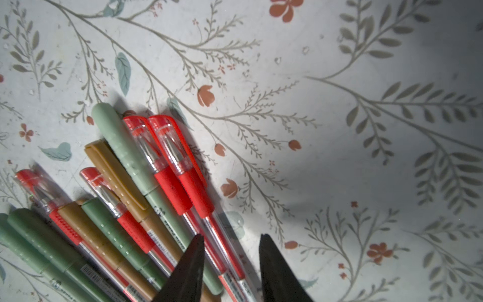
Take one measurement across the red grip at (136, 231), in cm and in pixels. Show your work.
Actual span ~ 2.9 cm
Endpoints: (122, 215), (151, 249)
Span in the image = sqrt((151 - 122)**2 + (249 - 215)**2) = 45 px
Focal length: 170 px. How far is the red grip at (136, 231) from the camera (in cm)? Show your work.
Distance = focal length * actual span / span in the image = 170 * 2.9 / 45 = 11.0 cm
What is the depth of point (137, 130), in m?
0.103
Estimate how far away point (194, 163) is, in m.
0.106
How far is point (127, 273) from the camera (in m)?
0.121
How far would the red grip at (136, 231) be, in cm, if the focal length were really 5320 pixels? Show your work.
Distance = focal length * actual span / span in the image = 5320 * 2.9 / 45 = 342.8 cm
